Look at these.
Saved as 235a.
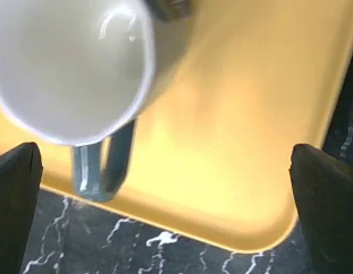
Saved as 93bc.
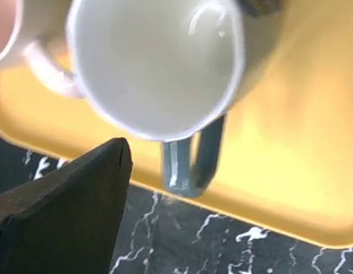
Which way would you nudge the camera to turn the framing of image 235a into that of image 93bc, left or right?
Left

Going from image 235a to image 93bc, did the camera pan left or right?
Left

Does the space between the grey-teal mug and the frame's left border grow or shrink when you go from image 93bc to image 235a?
Shrink

